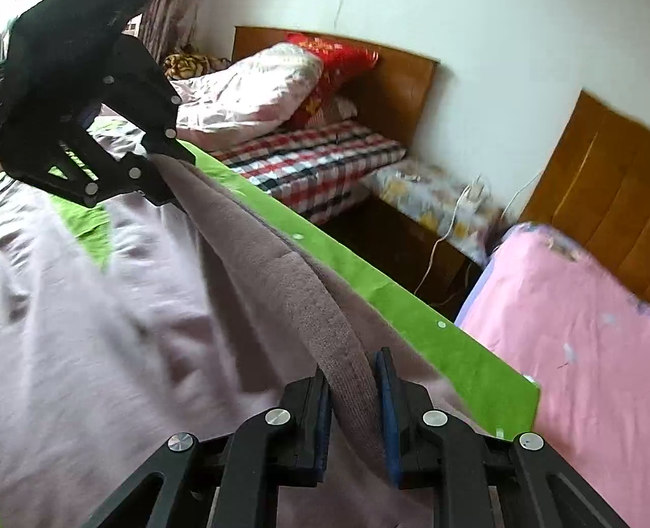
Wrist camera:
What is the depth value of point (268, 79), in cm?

124.6cm

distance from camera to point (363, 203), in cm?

139.1cm

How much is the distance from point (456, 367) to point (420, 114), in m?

1.407m

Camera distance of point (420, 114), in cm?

139.8cm

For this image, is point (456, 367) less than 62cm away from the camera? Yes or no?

yes

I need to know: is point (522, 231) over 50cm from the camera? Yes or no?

yes

